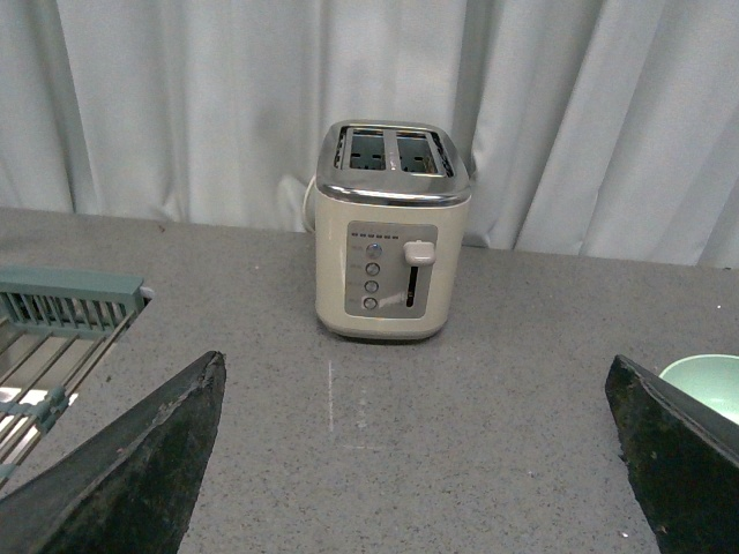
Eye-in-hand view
Am I, at my fingertips, closer than 14 centimeters to the toaster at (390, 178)? Answer: No
